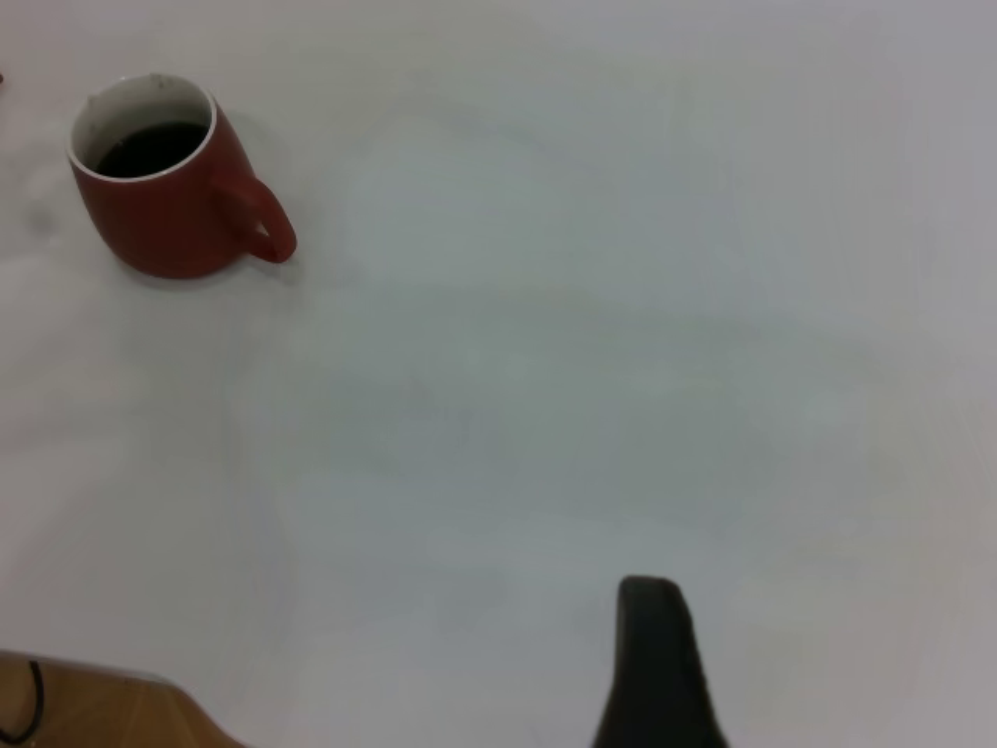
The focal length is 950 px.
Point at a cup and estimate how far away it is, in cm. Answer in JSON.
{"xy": [155, 203], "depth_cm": 51.9}
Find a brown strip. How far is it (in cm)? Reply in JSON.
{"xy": [94, 711], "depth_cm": 46.2}
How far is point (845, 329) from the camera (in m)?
0.564
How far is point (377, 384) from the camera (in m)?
0.545
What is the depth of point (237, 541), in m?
0.500
